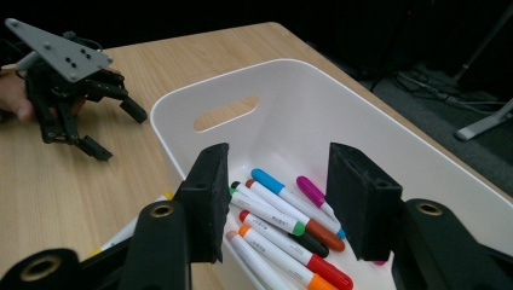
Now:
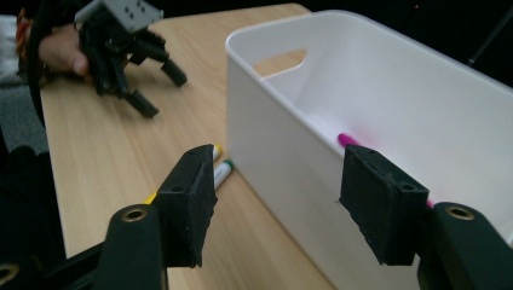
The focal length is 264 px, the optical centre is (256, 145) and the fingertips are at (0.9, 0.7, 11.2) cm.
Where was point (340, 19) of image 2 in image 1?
[290, 66]
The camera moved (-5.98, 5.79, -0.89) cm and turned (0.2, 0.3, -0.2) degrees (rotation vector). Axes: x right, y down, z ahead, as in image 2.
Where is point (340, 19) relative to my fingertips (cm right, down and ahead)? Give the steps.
Same point in image 1: (290, 66)
Lens distortion: small
With the camera's turn undone = (290, 66) rotated by (-0.2, -0.3, 0.2) degrees = (289, 67)
Shift in x = 289 - 340 = -51 px
Pixels from centre = 289 - 256 = 33 px
Depth = (focal length * move right - pixels from centre * move ahead) / shift = (264 * (-5.98) - 33 * (-0.89)) / (-51) = (-1578.72 - (-29.37)) / (-51) = -1549.35 / (-51) = 30.4 cm
Right of the camera ≈ 9.8 cm
Down from the camera ≈ -14.6 cm
Offset = (right, down, depth) - fingertips = (9.8, -14.6, 30.4) - (0.9, 0.7, 11.2) = (8.9, -15.3, 19.2) cm
Between the fingers? no
